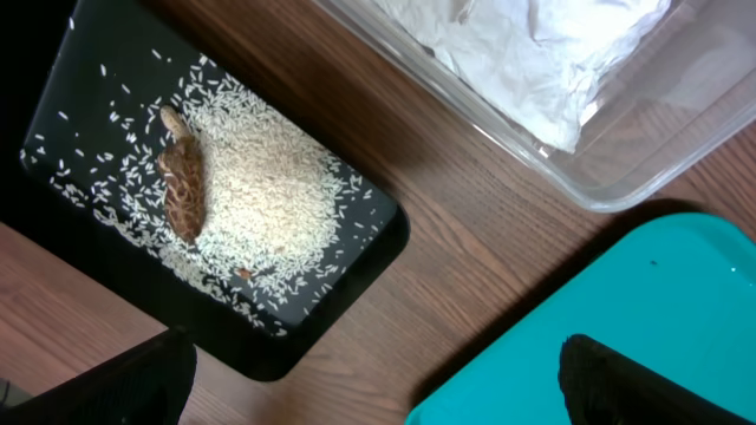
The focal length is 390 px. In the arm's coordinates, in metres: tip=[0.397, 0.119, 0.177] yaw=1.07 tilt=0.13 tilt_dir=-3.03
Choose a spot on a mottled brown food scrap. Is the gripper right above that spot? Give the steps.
Mottled brown food scrap: pixel (180, 158)
Going straight down, the gripper lands at: (399, 173)
Error right in the picture ≈ -0.144 m
Error up in the picture ≈ 0.011 m
Picture right, in the arm's axes = (cos(yaw), sin(yaw)) = (cos(1.07), sin(1.07)) = (0.480, 0.877)
Picture up, in the arm's axes = (-sin(yaw), cos(yaw)) = (-0.877, 0.480)
Move = error right × picture right + error up × picture up = -0.144 × (0.480, 0.877) + 0.011 × (-0.877, 0.480) = (-0.079, -0.121) m
Goal = tip + move = (0.397, 0.119) + (-0.079, -0.121) = (0.318, -0.002) m
Length of the move = √((-0.079)² + (-0.121)²) = 0.145 m
Lined up (within 0.02 m)? 0.145 ≥ 0.02, so no
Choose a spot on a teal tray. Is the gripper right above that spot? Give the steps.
Teal tray: pixel (659, 300)
Going straight down, the gripper lands at: (399, 173)
Error right in the picture ≈ 0.194 m
Error up in the picture ≈ -0.089 m
Picture right, in the arm's axes = (cos(yaw), sin(yaw)) = (cos(1.07), sin(1.07)) = (0.480, 0.877)
Picture up, in the arm's axes = (-sin(yaw), cos(yaw)) = (-0.877, 0.480)
Move = error right × picture right + error up × picture up = 0.194 × (0.480, 0.877) + (-0.089) × (-0.877, 0.480) = (0.171, 0.127) m
Goal = tip + move = (0.397, 0.119) + (0.171, 0.127) = (0.568, 0.246) m
Length of the move = √(0.171² + 0.127²) = 0.213 m
Lined up (within 0.02 m)? 0.213 ≥ 0.02, so no
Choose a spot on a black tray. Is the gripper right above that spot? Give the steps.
Black tray: pixel (113, 37)
Going straight down, the gripper lands at: (399, 173)
Error right in the picture ≈ -0.186 m
Error up in the picture ≈ 0.086 m
Picture right, in the arm's axes = (cos(yaw), sin(yaw)) = (cos(1.07), sin(1.07)) = (0.480, 0.877)
Picture up, in the arm's axes = (-sin(yaw), cos(yaw)) = (-0.877, 0.480)
Move = error right × picture right + error up × picture up = -0.186 × (0.480, 0.877) + 0.086 × (-0.877, 0.480) = (-0.165, -0.122) m
Goal = tip + move = (0.397, 0.119) + (-0.165, -0.122) = (0.232, -0.003) m
Length of the move = √((-0.165)² + (-0.122)²) = 0.205 m
Lined up (within 0.02 m)? 0.205 ≥ 0.02, so no
